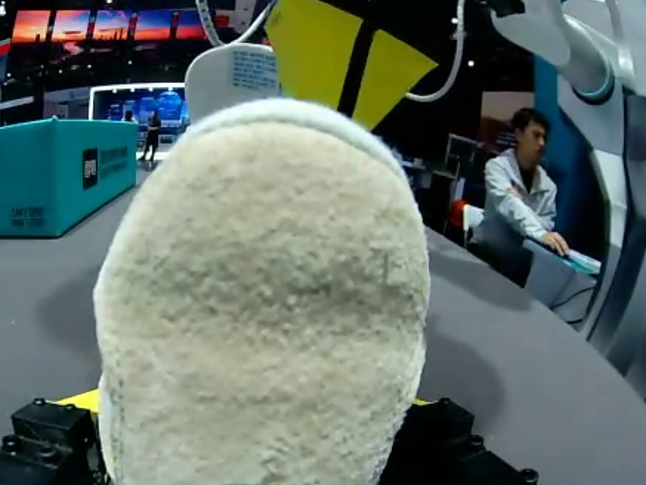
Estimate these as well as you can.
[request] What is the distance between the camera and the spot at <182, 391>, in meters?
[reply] Approx. 0.041 m
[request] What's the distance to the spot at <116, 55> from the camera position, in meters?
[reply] Approx. 3.601 m
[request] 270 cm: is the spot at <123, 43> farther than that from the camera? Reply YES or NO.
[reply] YES
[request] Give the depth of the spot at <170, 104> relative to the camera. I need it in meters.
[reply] Approx. 4.350 m
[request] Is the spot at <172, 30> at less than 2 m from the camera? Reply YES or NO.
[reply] NO
